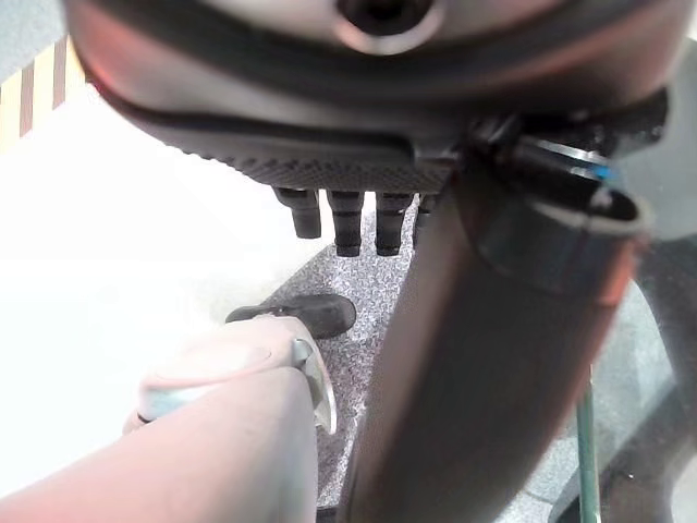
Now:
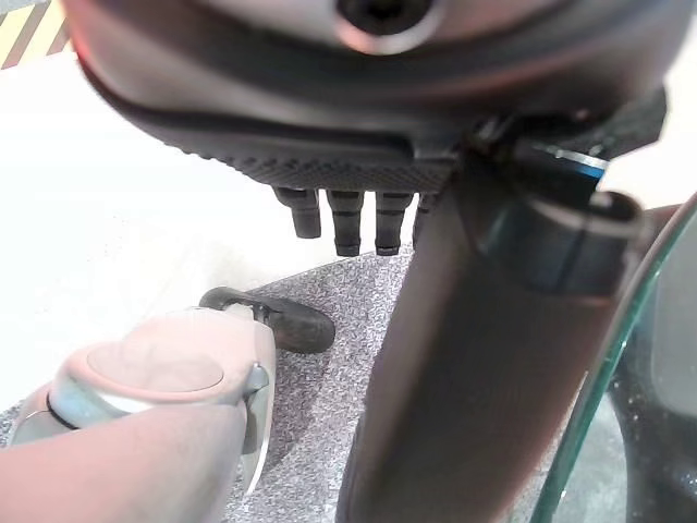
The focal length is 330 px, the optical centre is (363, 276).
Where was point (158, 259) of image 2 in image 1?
[172, 307]
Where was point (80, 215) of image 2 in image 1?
[86, 296]
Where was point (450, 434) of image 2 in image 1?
on the gripper
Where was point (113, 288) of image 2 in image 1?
[145, 347]
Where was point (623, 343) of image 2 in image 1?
hidden
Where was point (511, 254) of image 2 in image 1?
on the gripper
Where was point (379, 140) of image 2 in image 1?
on the gripper
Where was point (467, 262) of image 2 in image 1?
on the gripper
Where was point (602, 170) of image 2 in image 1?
on the gripper
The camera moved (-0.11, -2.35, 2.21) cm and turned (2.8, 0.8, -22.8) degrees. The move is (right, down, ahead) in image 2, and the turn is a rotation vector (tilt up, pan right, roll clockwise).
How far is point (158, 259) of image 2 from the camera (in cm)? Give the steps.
Same point in image 1: (172, 307)
Lens distortion: small
Without the rotation = (172, 307) rotated by (-2.8, -0.8, 22.8) degrees = (166, 245)
Shift in y = 245 - 259 = -14 px
Pixels from centre = 245 - 276 = -31 px
Depth = (focal length * move down - pixels from centre * move ahead) / shift = (330 * (-2.35) - (-31) * 2.21) / (-14) = (-775.5 - (-68.51)) / (-14) = -706.99 / (-14) = 50.5 cm
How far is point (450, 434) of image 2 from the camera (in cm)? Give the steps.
Same point in image 1: it moves with the camera, so can't triangulate
Depth by eye: about 8.0 cm
